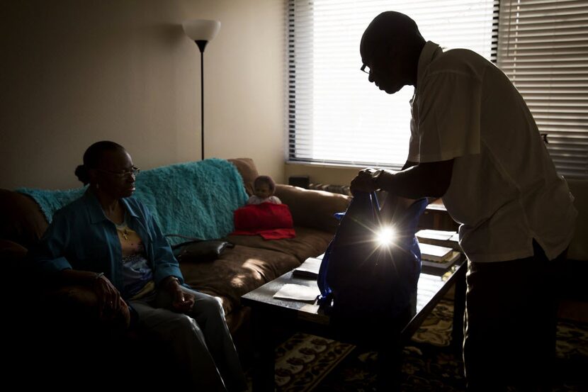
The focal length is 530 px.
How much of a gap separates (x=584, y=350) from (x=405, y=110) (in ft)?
6.77

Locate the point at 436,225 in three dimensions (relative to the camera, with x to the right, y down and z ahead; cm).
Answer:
(92, 19, 342)

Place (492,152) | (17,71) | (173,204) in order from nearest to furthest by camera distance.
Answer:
(492,152), (17,71), (173,204)

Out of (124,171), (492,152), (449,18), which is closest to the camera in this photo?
(492,152)

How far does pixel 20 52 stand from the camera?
2451mm

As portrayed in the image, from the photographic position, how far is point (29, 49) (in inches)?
98.0

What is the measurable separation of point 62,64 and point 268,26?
1958 mm

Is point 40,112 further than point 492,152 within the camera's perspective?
Yes

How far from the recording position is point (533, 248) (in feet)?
4.29

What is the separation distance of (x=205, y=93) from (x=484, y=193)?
2646mm

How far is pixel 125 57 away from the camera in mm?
3006

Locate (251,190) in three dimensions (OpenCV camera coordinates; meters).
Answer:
(-0.28, -0.04, 3.47)

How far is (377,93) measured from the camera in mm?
4086

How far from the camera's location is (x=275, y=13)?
169 inches

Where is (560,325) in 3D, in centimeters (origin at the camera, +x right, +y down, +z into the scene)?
(147, 71, 289)

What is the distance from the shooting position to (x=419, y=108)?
1.30 meters

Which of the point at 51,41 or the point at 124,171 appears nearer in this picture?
the point at 124,171

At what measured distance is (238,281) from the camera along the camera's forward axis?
2.32 metres

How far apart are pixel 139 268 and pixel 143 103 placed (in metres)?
1.43

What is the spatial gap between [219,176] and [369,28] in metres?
2.03

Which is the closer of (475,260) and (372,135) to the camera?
(475,260)

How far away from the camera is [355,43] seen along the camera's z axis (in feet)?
13.6

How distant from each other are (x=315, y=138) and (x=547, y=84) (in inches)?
70.7
